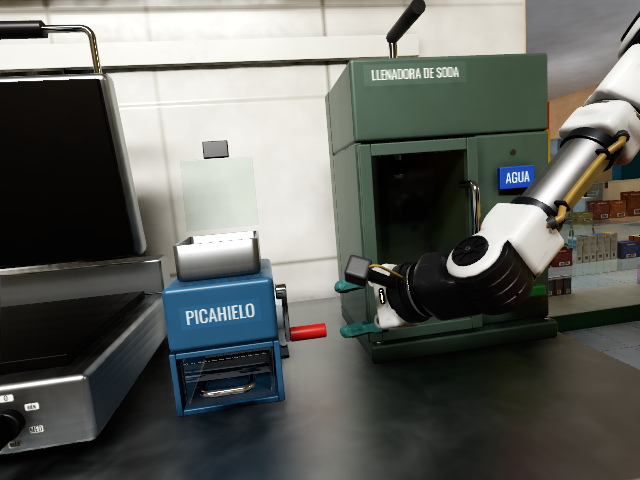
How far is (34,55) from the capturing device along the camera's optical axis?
0.805 metres

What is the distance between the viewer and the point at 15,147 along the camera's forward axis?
60.4cm

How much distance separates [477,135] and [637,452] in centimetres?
43.9

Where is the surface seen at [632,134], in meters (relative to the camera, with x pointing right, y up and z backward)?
(0.306, 0.103, -0.371)

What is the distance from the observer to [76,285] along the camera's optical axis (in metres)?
0.717

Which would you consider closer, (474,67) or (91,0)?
(474,67)

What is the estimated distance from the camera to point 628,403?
1.455ft

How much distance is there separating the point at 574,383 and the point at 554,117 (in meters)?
10.386

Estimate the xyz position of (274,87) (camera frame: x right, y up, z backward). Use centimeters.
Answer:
(-10.8, 36.2, -90.0)

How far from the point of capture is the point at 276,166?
92.2cm

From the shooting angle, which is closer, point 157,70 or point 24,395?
point 24,395

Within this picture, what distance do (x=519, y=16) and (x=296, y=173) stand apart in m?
0.699

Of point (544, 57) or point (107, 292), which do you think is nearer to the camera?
point (544, 57)

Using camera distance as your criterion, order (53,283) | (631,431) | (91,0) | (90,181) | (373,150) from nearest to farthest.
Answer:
1. (631,431)
2. (373,150)
3. (90,181)
4. (53,283)
5. (91,0)

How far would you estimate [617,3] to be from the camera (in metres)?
4.460

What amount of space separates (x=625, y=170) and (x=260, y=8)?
3217 mm

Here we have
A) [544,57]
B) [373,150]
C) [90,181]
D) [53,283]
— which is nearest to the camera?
[373,150]

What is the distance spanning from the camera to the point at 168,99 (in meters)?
0.869

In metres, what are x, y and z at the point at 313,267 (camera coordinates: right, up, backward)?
(-0.017, -0.070, -0.966)

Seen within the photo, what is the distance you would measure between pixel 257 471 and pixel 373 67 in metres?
0.534

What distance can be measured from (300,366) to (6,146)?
582mm

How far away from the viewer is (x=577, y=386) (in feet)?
1.596

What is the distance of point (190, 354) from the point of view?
48.4 centimetres
